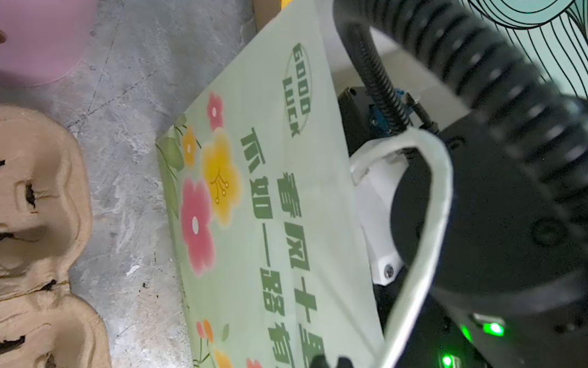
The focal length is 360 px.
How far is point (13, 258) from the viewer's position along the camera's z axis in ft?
0.811

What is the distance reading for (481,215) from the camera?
0.259ft

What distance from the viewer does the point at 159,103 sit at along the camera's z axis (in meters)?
0.360

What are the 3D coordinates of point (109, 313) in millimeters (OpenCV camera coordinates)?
(-149, 98, 318)

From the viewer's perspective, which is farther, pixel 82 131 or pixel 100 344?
pixel 82 131

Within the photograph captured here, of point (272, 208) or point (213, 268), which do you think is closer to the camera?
point (272, 208)

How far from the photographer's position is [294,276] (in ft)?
0.499

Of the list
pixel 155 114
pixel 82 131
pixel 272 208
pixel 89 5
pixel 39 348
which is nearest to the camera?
pixel 272 208

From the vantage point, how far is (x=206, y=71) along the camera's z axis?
39.2cm

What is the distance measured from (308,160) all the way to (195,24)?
32.1 centimetres

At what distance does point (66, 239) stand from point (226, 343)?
123 millimetres

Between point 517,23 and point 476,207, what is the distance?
25.12 inches

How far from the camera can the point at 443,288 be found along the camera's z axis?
8.0cm

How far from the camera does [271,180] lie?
6.22 inches

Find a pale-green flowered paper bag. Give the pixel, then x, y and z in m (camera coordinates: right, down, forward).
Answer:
[263,224], at (-0.013, 0.017, 0.172)

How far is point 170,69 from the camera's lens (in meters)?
0.370

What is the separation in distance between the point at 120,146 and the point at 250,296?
20.9 centimetres

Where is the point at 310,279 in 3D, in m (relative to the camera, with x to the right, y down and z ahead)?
(0.007, 0.034, 0.140)
